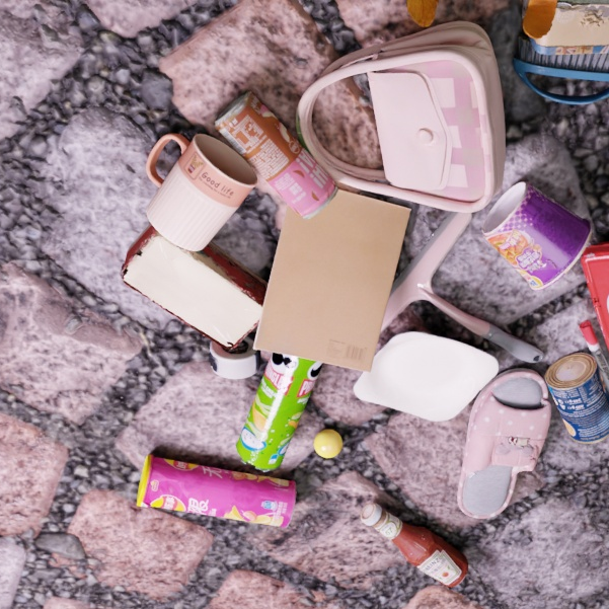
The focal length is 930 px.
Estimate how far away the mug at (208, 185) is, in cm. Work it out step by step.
Edges: (227, 144), (156, 230)
Physical size ≈ 12.7 cm
Apparent size = √((227 - 156)² + (230 - 144)²) = 112 px
Depth = focal length · physical size / apparent size = 930 · 12.7 / 112 = 105.5 cm
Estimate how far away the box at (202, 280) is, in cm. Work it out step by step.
Edges: (134, 242), (257, 324)
Physical size ≈ 17.9 cm
Apparent size = √((257 - 134)² + (324 - 242)²) = 148 px
Depth = focal length · physical size / apparent size = 930 · 17.9 / 148 = 112.5 cm
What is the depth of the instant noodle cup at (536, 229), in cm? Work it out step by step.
Edges: (495, 202), (573, 265)
Physical size ≈ 12.2 cm
Apparent size = √((573 - 495)² + (265 - 202)²) = 100 px
Depth = focal length · physical size / apparent size = 930 · 12.2 / 100 = 113.5 cm
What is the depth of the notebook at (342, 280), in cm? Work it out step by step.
Edges: (349, 191), (307, 358)
Physical size ≈ 21.0 cm
Apparent size = √((349 - 307)² + (358 - 191)²) = 172 px
Depth = focal length · physical size / apparent size = 930 · 21.0 / 172 = 113.5 cm
